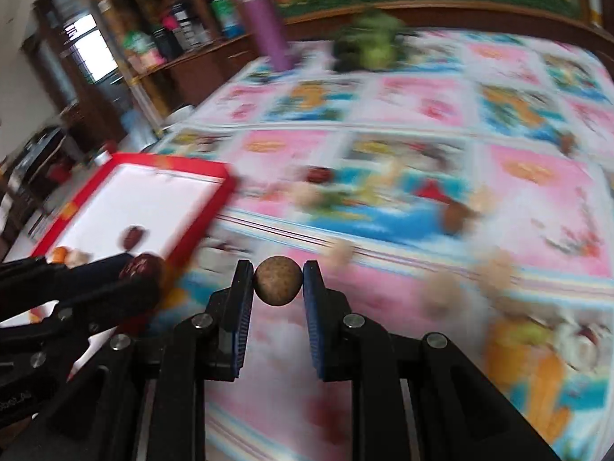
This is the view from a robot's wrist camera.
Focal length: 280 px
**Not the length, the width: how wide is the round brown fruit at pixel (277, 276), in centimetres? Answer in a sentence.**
The round brown fruit at pixel (277, 276) measures 2.0 centimetres across.

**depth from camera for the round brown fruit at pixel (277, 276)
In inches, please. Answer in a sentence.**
The depth of the round brown fruit at pixel (277, 276) is 4.4 inches.

